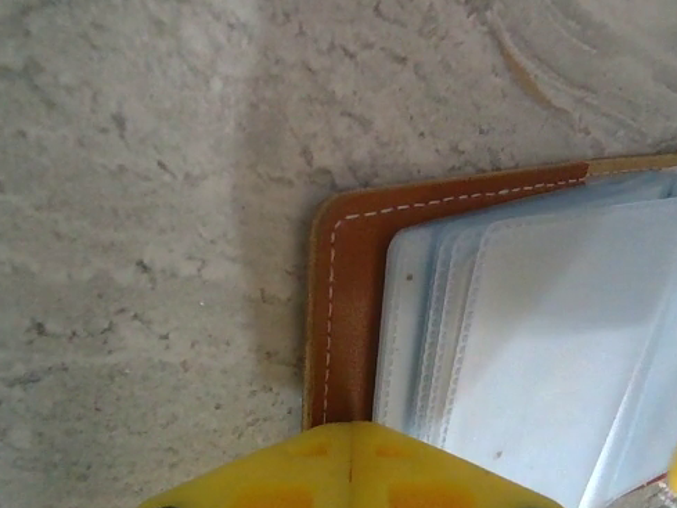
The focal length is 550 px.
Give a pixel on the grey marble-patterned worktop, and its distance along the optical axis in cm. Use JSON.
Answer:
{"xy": [101, 194], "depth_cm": 6.3}

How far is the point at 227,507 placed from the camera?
65 millimetres

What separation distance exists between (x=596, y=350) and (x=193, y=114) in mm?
92

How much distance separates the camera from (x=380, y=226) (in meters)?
0.08

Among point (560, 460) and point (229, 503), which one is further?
point (560, 460)

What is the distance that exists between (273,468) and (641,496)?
0.19m

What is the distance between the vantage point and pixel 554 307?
98mm

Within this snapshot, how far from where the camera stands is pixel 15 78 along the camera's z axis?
5.4 cm

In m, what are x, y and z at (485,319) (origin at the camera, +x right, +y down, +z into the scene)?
(0.024, 0.011, 0.090)

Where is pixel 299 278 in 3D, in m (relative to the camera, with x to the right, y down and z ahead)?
(-0.006, 0.004, 0.082)

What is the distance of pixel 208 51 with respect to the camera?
0.06m

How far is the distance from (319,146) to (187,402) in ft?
0.14

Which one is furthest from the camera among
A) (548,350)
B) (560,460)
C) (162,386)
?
(560,460)

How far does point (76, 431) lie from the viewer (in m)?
0.07

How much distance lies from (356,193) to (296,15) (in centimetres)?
2.4

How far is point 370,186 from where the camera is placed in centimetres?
8.1

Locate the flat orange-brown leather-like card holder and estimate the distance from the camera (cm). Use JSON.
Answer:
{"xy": [344, 292], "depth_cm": 8.1}

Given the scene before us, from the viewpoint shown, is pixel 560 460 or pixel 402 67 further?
pixel 560 460

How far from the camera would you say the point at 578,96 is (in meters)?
0.10
